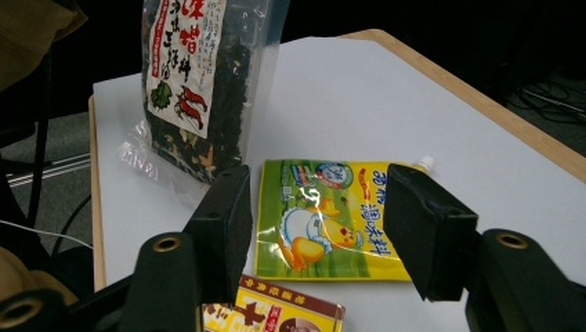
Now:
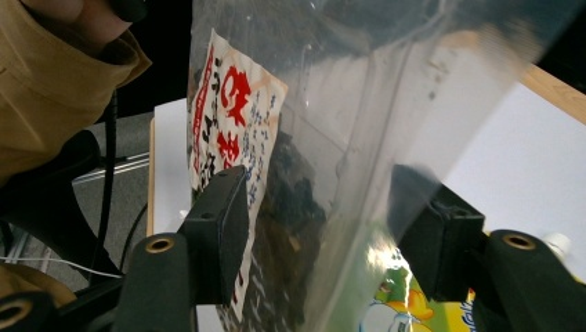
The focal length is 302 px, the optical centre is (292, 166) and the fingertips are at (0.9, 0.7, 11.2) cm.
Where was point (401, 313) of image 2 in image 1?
[316, 213]
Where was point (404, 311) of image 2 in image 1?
[318, 212]
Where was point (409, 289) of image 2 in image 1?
[322, 198]
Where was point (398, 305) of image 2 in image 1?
[314, 208]
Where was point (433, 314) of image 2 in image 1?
[340, 213]
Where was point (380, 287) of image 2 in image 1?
[301, 198]
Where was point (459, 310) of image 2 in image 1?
[359, 210]
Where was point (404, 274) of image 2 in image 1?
[318, 188]
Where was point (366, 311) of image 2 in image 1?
[290, 215]
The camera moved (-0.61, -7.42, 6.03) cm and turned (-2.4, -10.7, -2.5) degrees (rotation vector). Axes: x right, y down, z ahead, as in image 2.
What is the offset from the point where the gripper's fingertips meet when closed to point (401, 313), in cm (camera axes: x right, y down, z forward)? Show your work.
In image 1: (316, 213)
Lens distortion: small
Corrected for the turn = (316, 213) rotated by (2.4, 10.7, 2.5) degrees = (372, 204)
Parallax in y = 204 − 313 = -109 px
Pixels from centre = 204 − 166 = 38 px
Depth = (focal length × move down − pixels from centre × move ahead) / parallax = (302 × (-7.42) − 38 × 6.03) / (-109) = (-2240.84 − 229.14) / (-109) = -2469.98 / (-109) = 22.7 cm
Right of the camera ≈ 8.3 cm
Down from the camera ≈ 11.2 cm
From the fingertips = (right, down, depth) − fingertips = (8.3, 11.2, 22.7) − (0.9, 0.7, 11.2) = (7.4, 10.5, 11.5) cm
Between the fingers? no
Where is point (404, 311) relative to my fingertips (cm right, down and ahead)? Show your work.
In image 1: (318, 212)
Lens distortion: small
Corrected for the turn = (318, 212) rotated by (2.4, 10.7, 2.5) degrees = (374, 203)
Parallax in y = 203 − 311 = -108 px
Pixels from centre = 203 − 166 = 37 px
Depth = (focal length × move down − pixels from centre × move ahead) / parallax = (302 × (-7.42) − 37 × 6.03) / (-108) = (-2240.84 − 223.11) / (-108) = -2463.95 / (-108) = 22.8 cm
Right of the camera ≈ 8.5 cm
Down from the camera ≈ 11.1 cm
From the fingertips = (right, down, depth) − fingertips = (8.5, 11.1, 22.8) − (0.9, 0.7, 11.2) = (7.6, 10.4, 11.6) cm
Between the fingers? no
